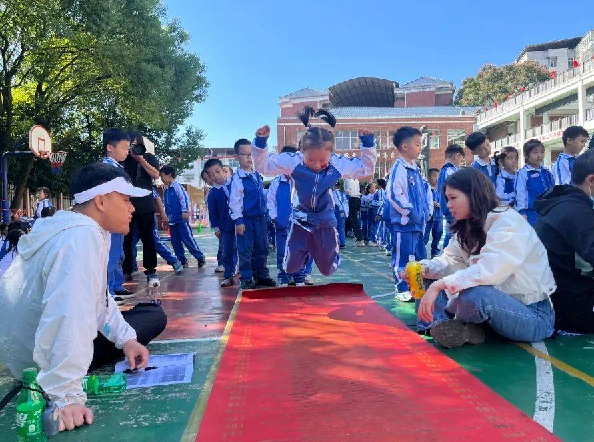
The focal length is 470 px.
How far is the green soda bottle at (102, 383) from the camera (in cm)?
239.1
